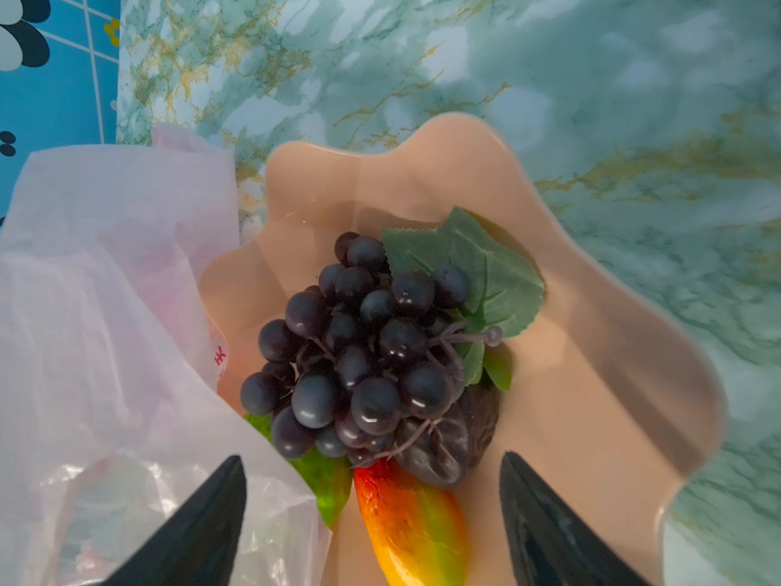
The dark wrinkled fruit at (459, 442) sits 2 inches from the gripper's fingertips.
Along the tool axis, the matte green cloth leaf at (484, 284) sits beyond the tool tip by 2 inches.
Seen from the wrist camera, the plastic bag at (79, 330) is offset from the fingertips by 4 inches to the left.
The gap between the jaw tips and the peach-pink scalloped bowl at (611, 354) is about 3 inches.
Lining the jaws up with the matte green cloth leaf at (484, 284) requires a translation of 2 inches to the right and 1 inch up.
The distance separating the bumpy green fruit at (322, 482) from the fingertips is 3 inches.
To point right at the smooth yellow-orange-red mango-like fruit at (413, 528), I need to shift 1 inch to the right and 3 inches down.
Aiming the end effector at the plastic bag at (79, 330) requires, in the camera image, a move up.
